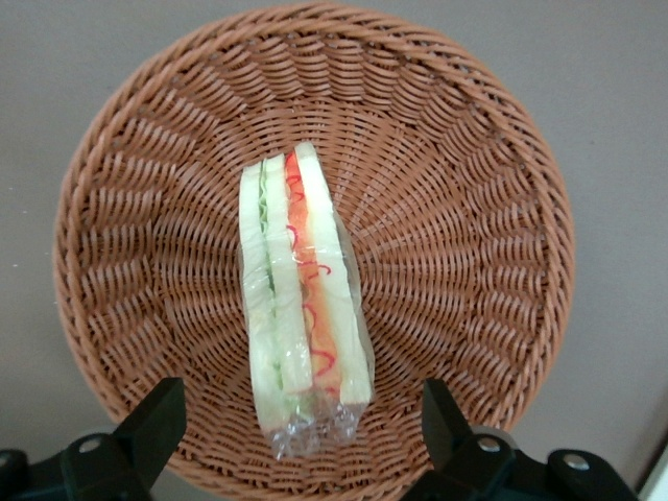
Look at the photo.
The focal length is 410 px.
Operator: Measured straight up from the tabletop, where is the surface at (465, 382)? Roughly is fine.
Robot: The surface at (465, 382) is 0.03 m above the tabletop.
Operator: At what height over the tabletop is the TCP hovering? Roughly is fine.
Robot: The tool tip's height over the tabletop is 0.13 m.
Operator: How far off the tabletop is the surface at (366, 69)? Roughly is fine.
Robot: The surface at (366, 69) is 0.04 m above the tabletop.
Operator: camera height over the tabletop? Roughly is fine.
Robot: The camera is 0.28 m above the tabletop.
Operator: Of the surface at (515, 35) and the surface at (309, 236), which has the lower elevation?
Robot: Of the surface at (515, 35) and the surface at (309, 236), the surface at (515, 35) is lower.
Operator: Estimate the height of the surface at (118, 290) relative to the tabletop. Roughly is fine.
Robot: Relative to the tabletop, the height of the surface at (118, 290) is 0.03 m.
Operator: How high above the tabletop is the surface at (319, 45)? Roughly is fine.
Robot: The surface at (319, 45) is 0.05 m above the tabletop.
